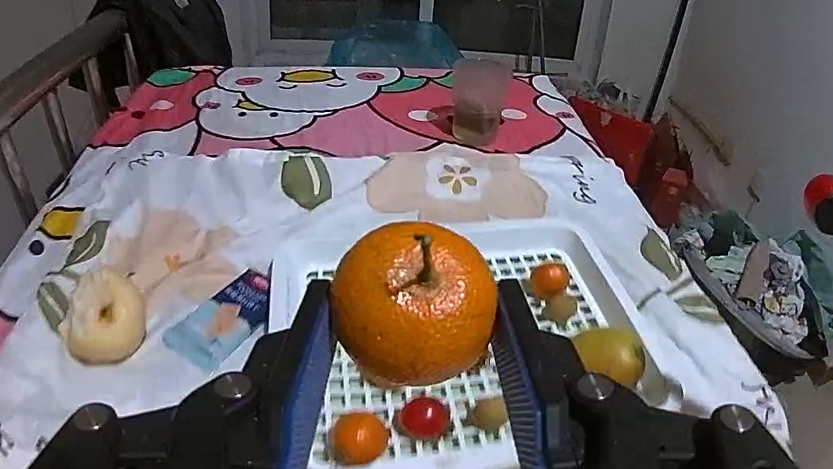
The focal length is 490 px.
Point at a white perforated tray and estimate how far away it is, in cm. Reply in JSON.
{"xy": [469, 453], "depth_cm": 28.2}
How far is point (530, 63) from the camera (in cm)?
213.9
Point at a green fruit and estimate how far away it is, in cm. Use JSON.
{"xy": [615, 353], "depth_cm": 30.6}
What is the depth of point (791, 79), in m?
1.343
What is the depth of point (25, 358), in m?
0.312
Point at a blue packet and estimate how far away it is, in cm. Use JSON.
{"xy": [214, 331], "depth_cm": 37.2}
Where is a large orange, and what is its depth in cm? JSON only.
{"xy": [412, 292], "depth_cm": 10.3}
